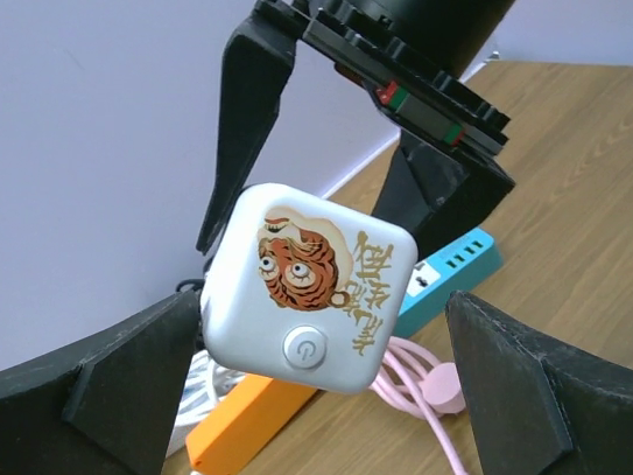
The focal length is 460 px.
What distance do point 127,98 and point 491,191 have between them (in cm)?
49.5

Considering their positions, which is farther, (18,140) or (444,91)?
(18,140)

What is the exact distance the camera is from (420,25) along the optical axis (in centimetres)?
15.8

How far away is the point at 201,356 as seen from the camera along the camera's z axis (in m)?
0.476

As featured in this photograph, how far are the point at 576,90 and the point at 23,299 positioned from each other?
2.416ft

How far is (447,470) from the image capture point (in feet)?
1.064

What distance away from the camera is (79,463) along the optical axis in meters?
0.084

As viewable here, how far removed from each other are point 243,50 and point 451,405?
0.282m

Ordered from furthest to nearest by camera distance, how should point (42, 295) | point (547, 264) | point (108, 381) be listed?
point (42, 295) > point (547, 264) > point (108, 381)

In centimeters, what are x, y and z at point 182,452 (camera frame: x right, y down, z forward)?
(-13.9, 22.3, 47.3)

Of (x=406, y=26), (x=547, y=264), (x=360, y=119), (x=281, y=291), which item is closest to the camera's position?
(x=281, y=291)

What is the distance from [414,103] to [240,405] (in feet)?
1.085

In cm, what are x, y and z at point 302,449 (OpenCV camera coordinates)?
(-1.2, 18.9, 40.1)

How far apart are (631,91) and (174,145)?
0.554 meters

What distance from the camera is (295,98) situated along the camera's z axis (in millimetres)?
636

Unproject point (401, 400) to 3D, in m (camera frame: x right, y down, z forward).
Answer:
(0.065, 0.125, 0.343)

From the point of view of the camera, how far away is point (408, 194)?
19.1 centimetres

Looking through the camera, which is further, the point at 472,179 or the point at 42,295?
the point at 42,295

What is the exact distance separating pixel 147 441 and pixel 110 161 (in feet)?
1.679

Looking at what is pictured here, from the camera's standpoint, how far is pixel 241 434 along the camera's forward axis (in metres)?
0.405

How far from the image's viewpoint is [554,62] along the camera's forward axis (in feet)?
2.093

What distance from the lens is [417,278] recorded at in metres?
0.433

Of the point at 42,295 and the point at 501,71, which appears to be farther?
the point at 501,71
